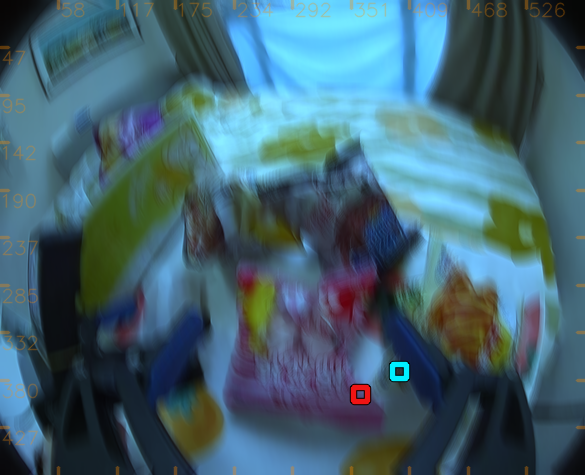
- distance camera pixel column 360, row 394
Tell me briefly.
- 10.2 centimetres.
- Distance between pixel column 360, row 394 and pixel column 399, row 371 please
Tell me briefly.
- Approximately 2.5 centimetres.
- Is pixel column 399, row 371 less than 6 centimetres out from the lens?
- no
